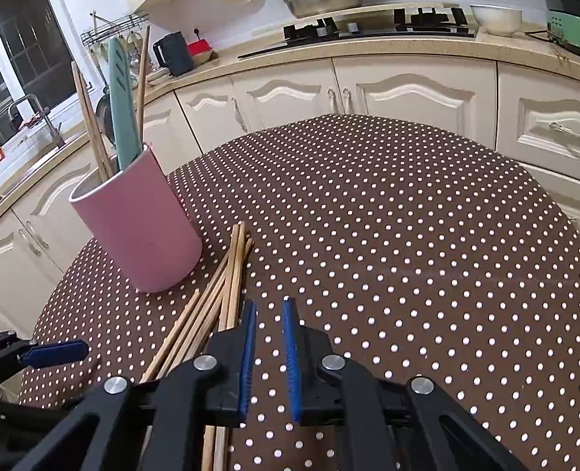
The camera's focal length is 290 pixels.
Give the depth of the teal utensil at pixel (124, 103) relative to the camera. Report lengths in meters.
0.164m

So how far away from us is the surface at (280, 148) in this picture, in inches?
15.2in

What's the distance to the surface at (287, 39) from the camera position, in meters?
0.896m

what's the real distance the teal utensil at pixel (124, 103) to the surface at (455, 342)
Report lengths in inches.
10.4in

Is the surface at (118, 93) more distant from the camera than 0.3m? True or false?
false

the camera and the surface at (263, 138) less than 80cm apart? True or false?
true

